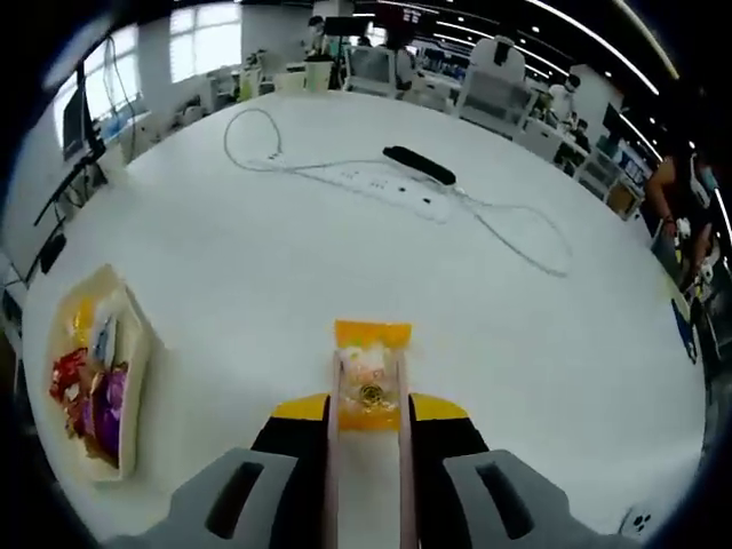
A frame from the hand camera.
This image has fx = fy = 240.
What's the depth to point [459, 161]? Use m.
That's 0.363 m.

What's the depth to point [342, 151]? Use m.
That's 0.324 m.

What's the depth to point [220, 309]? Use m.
That's 0.160 m.

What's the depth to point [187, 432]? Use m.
That's 0.103 m.

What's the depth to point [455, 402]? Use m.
That's 0.143 m.

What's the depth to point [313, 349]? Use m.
That's 0.155 m.

